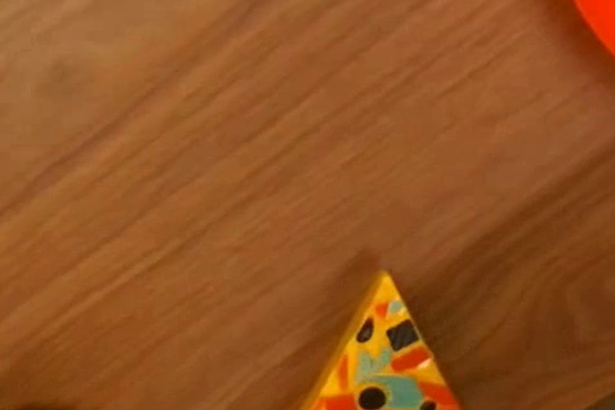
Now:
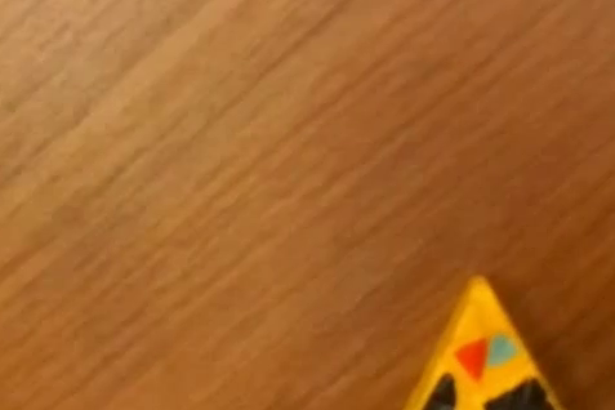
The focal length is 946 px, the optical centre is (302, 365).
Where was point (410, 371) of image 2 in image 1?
[349, 313]
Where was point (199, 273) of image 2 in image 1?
[245, 263]
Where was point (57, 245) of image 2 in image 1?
[170, 246]
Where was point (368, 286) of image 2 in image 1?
[329, 272]
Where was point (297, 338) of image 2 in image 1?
[293, 296]
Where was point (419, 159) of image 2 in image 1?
[358, 213]
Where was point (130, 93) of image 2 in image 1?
[216, 173]
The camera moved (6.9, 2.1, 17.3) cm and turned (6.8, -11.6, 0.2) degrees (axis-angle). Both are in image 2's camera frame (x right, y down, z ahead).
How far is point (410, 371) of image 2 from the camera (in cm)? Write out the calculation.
Match in image 1: (349, 313)
Lens distortion: small
Without the rotation = (349, 313) rotated by (-6.8, 11.6, -0.2) degrees = (546, 425)
Disparity in x = 546 - 410 = 136 px
Pixels from centre = 546 - 302 = 244 px
Depth = (focal length · move right - pixels from centre · move ahead) / disparity = (946 · 6.9 - 244 · 17.3) / 136 = (6527.4 - 4221.2) / 136 = 2306.2 / 136 = 17.0 cm
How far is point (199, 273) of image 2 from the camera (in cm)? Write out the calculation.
Match in image 1: (245, 263)
Lens distortion: small
Without the rotation = (245, 263) rotated by (-6.8, 11.6, -0.2) degrees = (437, 376)
Disparity in x = 437 - 199 = 238 px
Pixels from centre = 437 - 302 = 135 px
Depth = (focal length · move right - pixels from centre · move ahead) / disparity = (946 · 6.9 - 135 · 17.3) / 238 = (6527.4 - 2335.5) / 238 = 4191.9 / 238 = 17.6 cm
